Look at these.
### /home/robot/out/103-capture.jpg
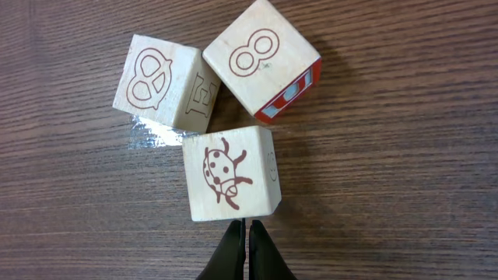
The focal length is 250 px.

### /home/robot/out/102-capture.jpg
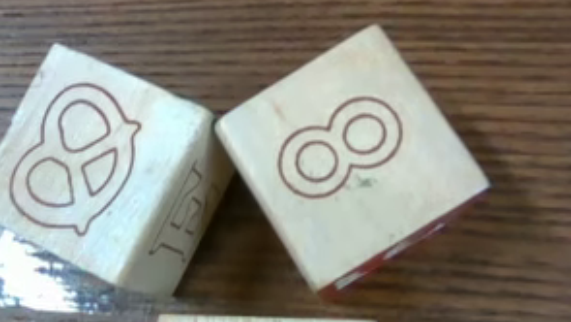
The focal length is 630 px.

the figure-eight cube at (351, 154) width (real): 1 inch
